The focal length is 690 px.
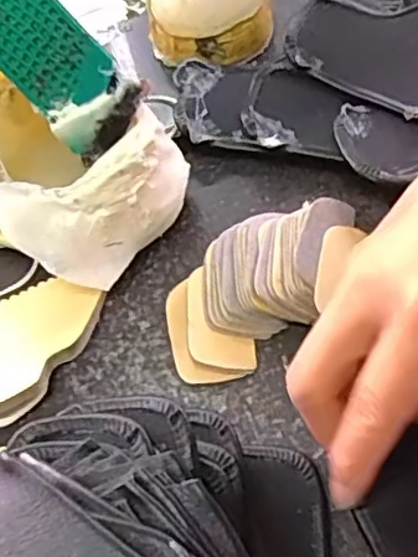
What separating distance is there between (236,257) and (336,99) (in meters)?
0.100

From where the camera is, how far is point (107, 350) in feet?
1.007

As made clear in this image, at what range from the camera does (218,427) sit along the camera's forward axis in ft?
0.854

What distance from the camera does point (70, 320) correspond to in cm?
30.3

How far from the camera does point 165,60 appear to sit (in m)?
0.405

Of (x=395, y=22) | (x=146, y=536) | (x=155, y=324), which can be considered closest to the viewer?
(x=146, y=536)

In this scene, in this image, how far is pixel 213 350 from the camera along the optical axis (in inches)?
11.52

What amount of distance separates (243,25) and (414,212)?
0.644ft

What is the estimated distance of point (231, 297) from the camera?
11.72 inches

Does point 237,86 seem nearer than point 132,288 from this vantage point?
No

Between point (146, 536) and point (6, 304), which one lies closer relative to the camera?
point (146, 536)

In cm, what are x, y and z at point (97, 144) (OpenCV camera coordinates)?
(-4.9, -6.0, 30.9)

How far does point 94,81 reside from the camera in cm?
29.5

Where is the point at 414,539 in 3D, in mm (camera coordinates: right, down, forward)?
(72, 91, 245)

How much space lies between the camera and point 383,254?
22.6 centimetres

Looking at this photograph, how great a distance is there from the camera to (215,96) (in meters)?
0.363

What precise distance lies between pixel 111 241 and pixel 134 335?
0.141 ft

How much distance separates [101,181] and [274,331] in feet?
0.318

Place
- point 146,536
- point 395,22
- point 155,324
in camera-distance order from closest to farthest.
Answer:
point 146,536 < point 155,324 < point 395,22

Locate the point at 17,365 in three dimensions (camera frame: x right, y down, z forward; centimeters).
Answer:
(-7.8, 3.5, 29.1)

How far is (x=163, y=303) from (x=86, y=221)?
0.170 ft

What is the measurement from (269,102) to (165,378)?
15.0 centimetres
